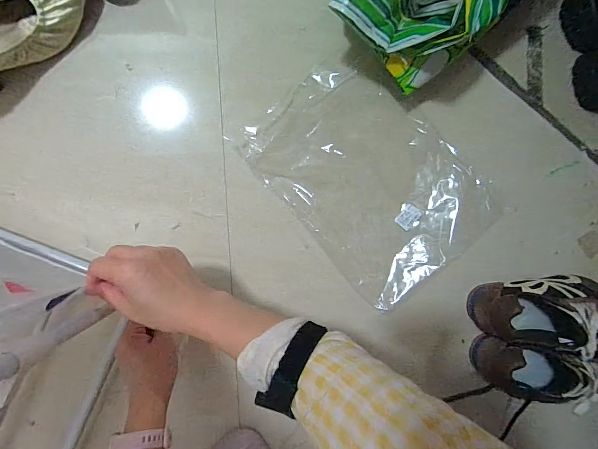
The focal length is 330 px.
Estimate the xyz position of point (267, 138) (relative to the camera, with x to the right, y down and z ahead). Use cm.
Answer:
(-4.6, -12.5, 47.8)

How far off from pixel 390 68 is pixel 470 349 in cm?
44.3

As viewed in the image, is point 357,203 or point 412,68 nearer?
point 412,68

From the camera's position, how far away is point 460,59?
0.458m

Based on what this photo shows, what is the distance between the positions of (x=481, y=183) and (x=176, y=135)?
458 millimetres

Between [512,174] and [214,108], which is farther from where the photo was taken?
[512,174]

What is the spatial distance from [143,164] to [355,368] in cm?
40.1

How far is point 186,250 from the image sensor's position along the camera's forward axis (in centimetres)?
47.6

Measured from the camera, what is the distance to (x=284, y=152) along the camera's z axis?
0.481 m

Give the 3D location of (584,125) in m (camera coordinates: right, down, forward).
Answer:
(0.475, -0.165, 0.537)

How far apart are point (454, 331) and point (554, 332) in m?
0.130

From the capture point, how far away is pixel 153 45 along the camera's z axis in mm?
464

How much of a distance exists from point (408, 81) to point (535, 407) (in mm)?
601

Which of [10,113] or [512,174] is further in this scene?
[512,174]

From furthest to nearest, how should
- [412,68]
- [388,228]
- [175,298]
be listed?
1. [388,228]
2. [412,68]
3. [175,298]

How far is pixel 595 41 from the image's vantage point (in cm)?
48.6

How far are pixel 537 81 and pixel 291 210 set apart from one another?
0.450 metres

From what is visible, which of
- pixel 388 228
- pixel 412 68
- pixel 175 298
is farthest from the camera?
pixel 388 228

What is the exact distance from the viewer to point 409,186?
502mm

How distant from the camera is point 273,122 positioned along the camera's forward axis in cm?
47.8

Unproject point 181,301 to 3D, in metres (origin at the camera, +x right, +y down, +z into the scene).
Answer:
(-0.109, 0.071, 0.310)

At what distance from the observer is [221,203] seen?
0.484m

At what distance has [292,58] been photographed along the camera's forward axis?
479 millimetres
